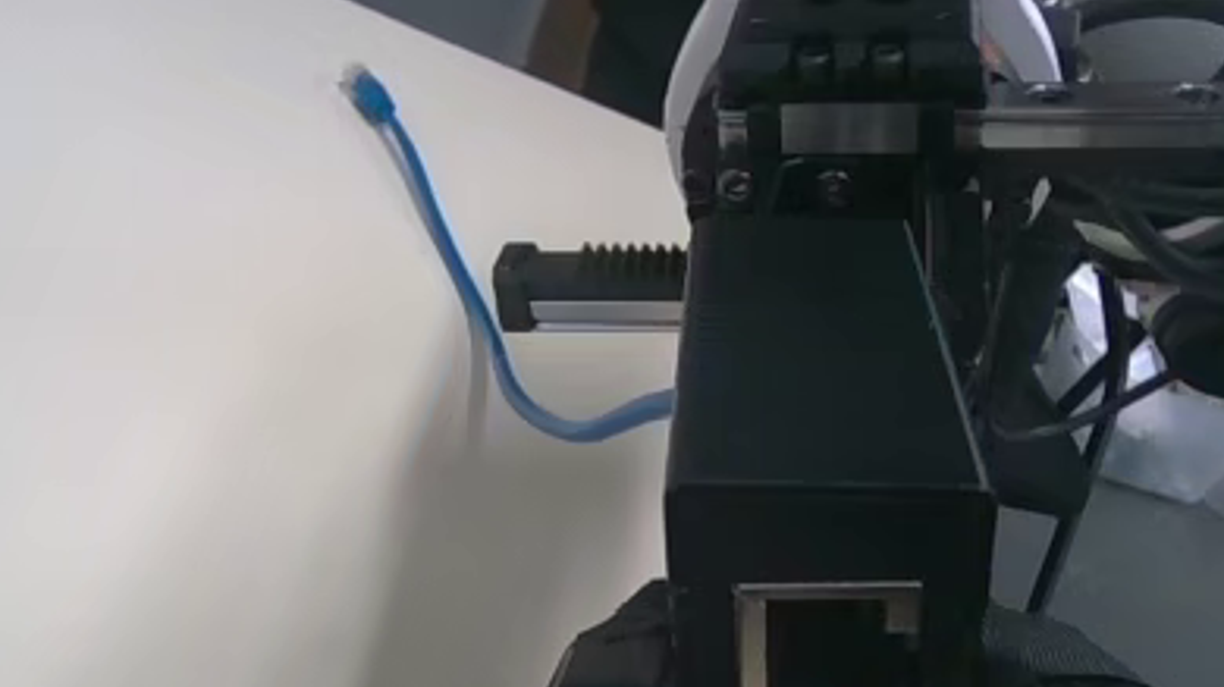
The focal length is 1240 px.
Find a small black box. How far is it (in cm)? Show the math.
Position in the image: (833, 512)
Edge pixels: (676, 647), (977, 647)
Span in the image = 977 - 676 = 301 px
Physical span ≈ 1.9 cm
Depth = focal length * physical span / span in the image = 1240 * 1.9 / 301 = 7.8 cm
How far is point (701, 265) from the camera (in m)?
0.104
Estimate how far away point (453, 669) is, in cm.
26.2
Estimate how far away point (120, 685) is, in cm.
22.5
